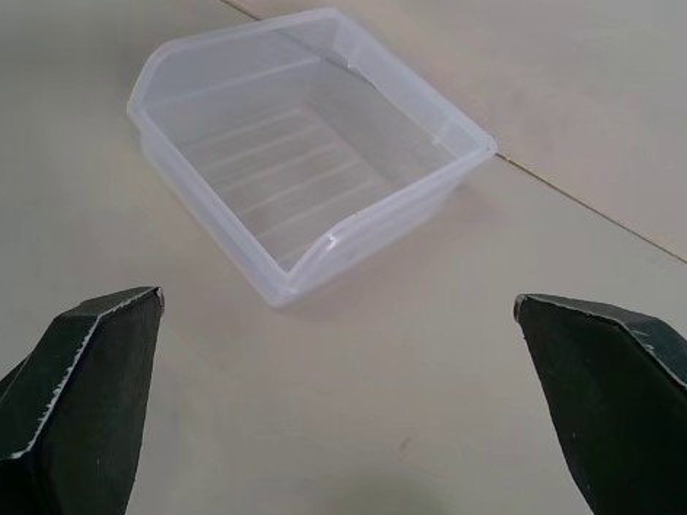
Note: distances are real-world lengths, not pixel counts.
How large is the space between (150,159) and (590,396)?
0.222 meters

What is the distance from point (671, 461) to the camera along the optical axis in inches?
2.75

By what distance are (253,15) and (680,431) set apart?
363 mm

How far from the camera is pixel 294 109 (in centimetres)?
31.8

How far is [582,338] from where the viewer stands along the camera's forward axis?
0.086 metres

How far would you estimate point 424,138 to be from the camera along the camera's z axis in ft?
1.039

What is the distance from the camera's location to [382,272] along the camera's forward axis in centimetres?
26.2

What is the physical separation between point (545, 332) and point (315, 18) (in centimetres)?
25.2

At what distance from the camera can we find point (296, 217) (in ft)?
0.885

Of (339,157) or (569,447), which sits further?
(339,157)

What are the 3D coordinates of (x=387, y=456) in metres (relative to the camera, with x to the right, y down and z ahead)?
(0.015, 0.069, 0.201)

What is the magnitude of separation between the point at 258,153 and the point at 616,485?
9.45 inches

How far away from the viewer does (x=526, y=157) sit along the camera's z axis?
0.365 metres

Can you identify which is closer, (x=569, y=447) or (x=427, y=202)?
(x=569, y=447)

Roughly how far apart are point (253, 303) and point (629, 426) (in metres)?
0.174

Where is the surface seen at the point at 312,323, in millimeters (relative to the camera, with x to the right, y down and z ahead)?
(-14, 27, 235)

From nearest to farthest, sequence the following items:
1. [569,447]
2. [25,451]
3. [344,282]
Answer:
1. [25,451]
2. [569,447]
3. [344,282]

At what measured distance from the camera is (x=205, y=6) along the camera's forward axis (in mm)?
358

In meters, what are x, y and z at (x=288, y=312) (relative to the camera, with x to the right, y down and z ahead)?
(-0.023, 0.022, 0.235)

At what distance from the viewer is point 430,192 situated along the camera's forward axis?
0.251 metres

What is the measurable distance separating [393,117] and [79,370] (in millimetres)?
278

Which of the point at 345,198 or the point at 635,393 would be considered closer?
the point at 635,393

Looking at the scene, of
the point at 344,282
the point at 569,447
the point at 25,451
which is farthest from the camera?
the point at 344,282
